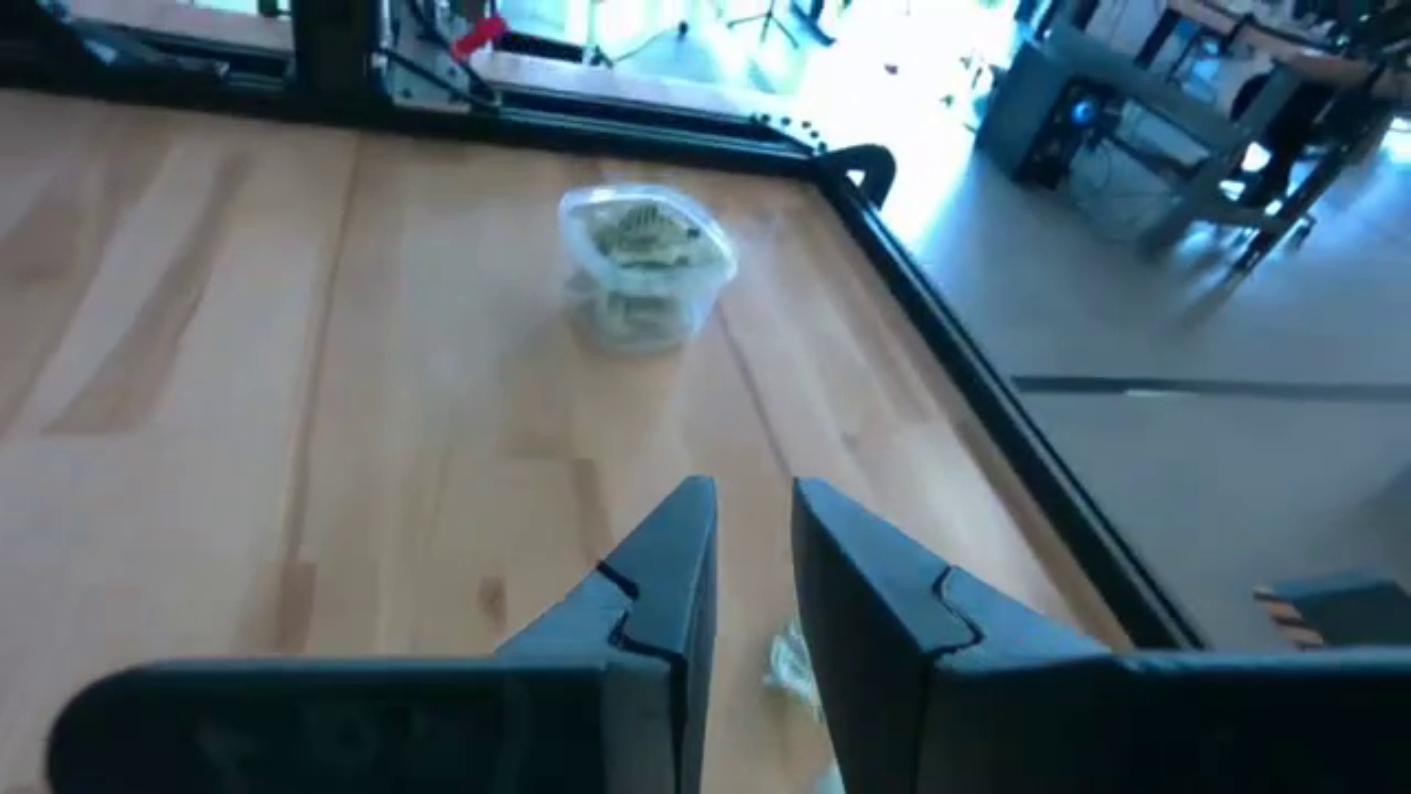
**How wide is the round container seen at <644, 239>, so I know how far to open the claw, in m?**
0.088 m

**I'd like the distance from the camera to the round container seen at <644, 239>. Answer in m.**
0.368 m

